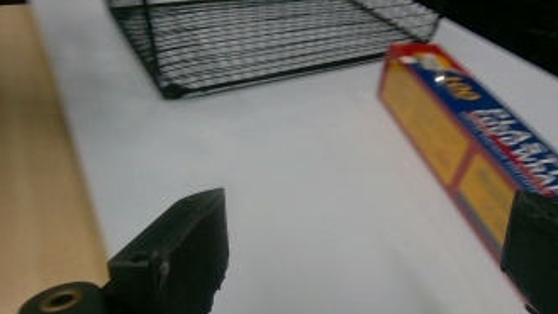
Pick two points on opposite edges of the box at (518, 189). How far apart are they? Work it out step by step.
Real size ≈ 7.2 cm
Edges: (478, 234), (553, 151)
Size in pixels = √((553 − 478)² + (234 − 151)²) = 112 px
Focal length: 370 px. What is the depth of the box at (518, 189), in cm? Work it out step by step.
Depth = focal length × real size ÷ size in pixels = 370 × 7.2 ÷ 112 = 23.8 cm
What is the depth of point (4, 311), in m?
0.19
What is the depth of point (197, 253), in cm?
7.7
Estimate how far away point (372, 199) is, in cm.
26.4
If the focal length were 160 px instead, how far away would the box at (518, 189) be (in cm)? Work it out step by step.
Depth = focal length × real size ÷ size in pixels = 160 × 7.2 ÷ 112 = 10.3 cm
